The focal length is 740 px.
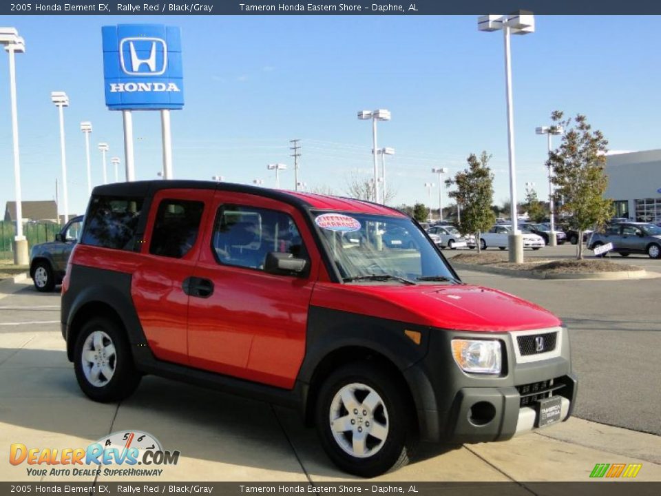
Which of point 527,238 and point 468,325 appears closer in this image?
point 468,325

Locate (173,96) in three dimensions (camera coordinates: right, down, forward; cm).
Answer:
(-400, -384, 1892)

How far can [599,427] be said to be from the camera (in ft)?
22.0

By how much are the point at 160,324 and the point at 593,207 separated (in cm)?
2154

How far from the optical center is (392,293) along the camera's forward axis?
518 cm

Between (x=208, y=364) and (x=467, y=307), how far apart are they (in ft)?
6.96

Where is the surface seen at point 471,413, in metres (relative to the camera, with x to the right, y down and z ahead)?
(0.90, 1.06, 4.78)

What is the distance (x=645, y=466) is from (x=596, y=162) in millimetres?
21376

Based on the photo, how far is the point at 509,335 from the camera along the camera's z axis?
494 centimetres

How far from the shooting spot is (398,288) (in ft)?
17.6

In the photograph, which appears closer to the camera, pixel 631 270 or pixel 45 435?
pixel 45 435

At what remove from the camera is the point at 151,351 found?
20.8 ft

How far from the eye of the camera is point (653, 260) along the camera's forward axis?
104ft

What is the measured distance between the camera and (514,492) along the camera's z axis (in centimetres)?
491

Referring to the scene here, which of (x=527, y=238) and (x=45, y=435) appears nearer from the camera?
(x=45, y=435)

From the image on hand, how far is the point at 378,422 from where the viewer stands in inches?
195

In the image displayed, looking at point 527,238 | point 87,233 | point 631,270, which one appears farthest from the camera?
point 527,238

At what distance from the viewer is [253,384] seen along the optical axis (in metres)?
5.59

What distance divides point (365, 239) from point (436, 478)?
186cm

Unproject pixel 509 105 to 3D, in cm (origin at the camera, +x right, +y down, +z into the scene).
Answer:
(705, -562, 2925)

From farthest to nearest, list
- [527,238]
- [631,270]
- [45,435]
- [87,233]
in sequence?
[527,238] > [631,270] > [87,233] > [45,435]

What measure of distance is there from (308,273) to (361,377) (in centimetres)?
91

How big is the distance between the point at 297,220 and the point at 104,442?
86.9 inches
